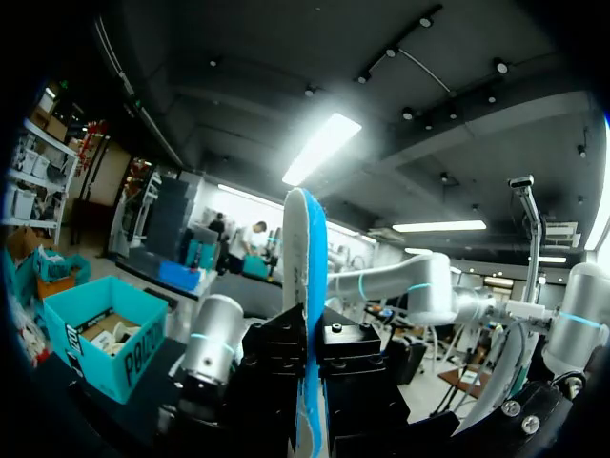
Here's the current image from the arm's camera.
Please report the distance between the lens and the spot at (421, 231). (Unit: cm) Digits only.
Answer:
439.1
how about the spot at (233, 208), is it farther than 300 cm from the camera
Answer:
yes
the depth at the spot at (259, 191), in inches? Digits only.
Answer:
173.5
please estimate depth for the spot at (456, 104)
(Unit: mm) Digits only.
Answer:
1250
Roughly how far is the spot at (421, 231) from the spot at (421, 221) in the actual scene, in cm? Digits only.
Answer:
52.6
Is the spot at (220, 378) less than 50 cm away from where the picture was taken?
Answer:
yes
